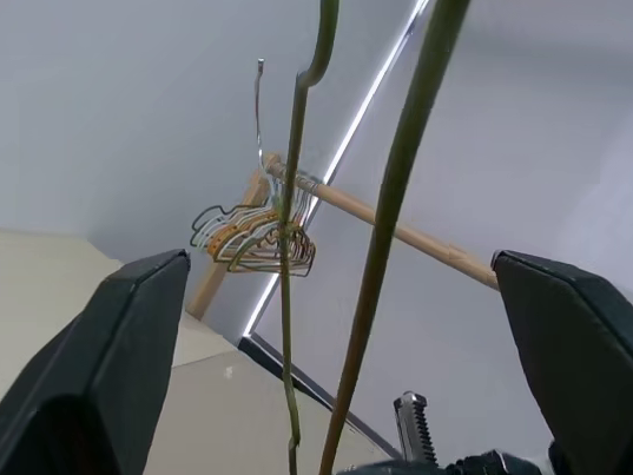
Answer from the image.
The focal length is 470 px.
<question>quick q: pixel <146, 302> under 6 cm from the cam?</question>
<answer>Nope.</answer>
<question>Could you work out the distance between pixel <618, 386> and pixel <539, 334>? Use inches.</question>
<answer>1</answer>
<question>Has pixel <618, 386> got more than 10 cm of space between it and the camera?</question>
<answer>Nope.</answer>
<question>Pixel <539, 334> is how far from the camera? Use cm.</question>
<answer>9</answer>
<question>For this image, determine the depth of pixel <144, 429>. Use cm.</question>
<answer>8</answer>
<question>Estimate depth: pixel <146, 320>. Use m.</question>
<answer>0.08</answer>
